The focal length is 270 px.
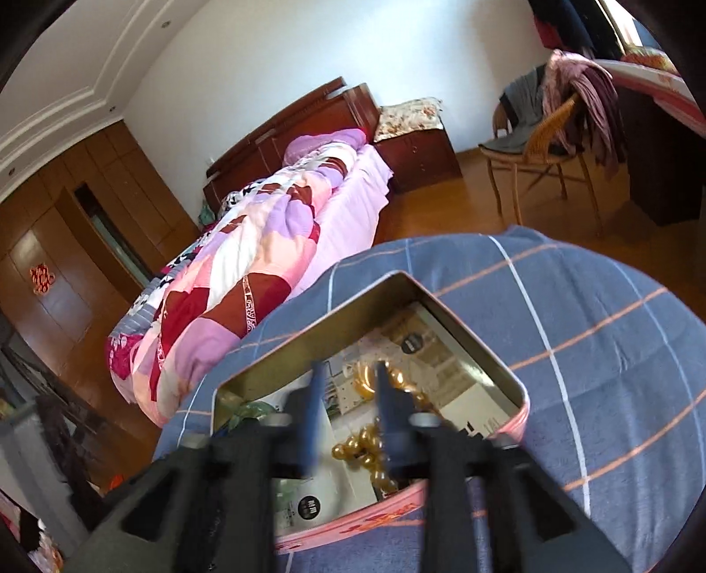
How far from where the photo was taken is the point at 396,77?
61.69 inches

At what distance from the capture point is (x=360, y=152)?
5.334ft

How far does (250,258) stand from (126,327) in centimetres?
85.0

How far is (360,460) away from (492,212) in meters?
1.50

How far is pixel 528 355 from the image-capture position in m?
0.15

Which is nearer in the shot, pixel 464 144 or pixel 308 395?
pixel 308 395

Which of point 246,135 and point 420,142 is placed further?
point 246,135

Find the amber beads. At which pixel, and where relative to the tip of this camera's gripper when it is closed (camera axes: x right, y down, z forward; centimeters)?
(366,445), offset (1.2, 5.0, 1.6)

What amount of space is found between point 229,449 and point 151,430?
2.19m

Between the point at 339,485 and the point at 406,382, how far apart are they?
0.09 m

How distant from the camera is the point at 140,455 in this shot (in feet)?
4.26

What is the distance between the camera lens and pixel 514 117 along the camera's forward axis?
0.86 m

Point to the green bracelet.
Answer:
[252,412]

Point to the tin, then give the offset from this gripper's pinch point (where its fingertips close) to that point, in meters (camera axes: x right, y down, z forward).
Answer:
(499, 366), offset (0.074, -0.004, -0.015)

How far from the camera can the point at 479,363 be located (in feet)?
0.51

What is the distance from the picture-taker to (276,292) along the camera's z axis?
660 mm

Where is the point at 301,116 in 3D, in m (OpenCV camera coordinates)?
(-0.367, -1.547, 1.860)

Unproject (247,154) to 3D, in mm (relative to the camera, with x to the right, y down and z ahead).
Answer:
(-946, -1414, 2224)

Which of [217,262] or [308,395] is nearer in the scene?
[308,395]

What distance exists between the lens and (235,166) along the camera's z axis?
7.615 feet
